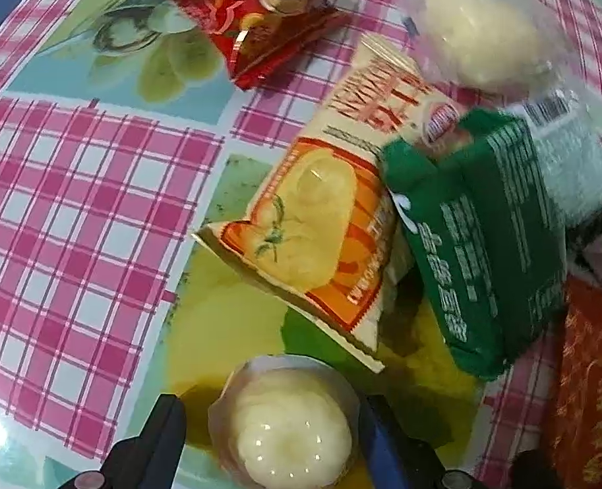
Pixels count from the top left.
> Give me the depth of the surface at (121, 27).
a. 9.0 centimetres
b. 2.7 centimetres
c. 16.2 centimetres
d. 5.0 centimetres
c
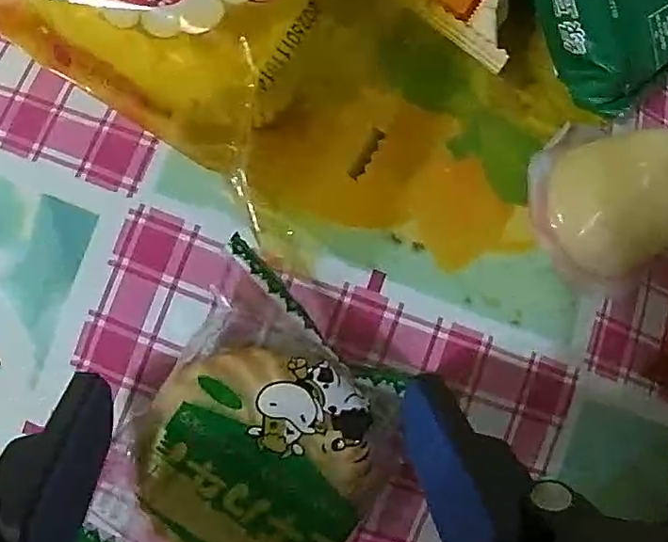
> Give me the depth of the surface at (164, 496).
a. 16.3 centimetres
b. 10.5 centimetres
b
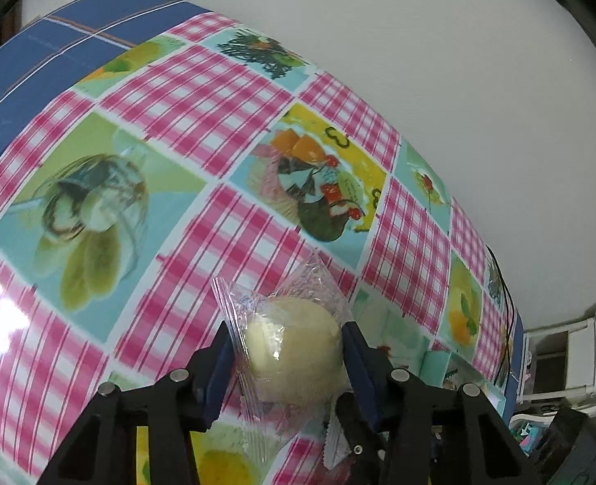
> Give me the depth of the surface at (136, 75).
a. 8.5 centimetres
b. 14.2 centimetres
b
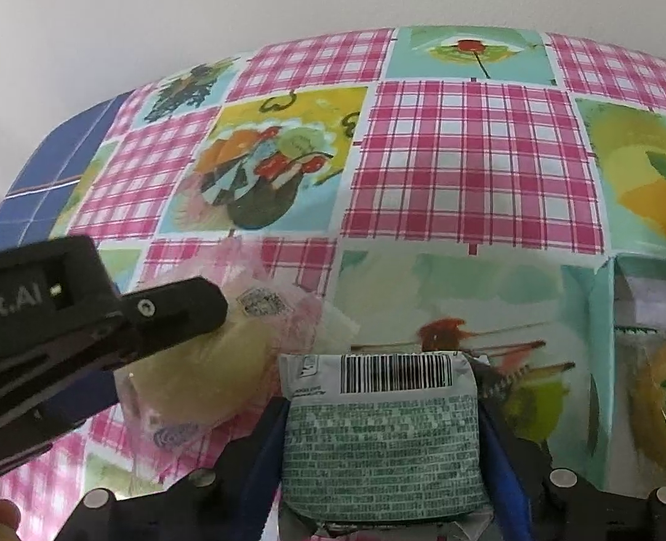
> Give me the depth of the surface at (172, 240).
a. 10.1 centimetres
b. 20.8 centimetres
b
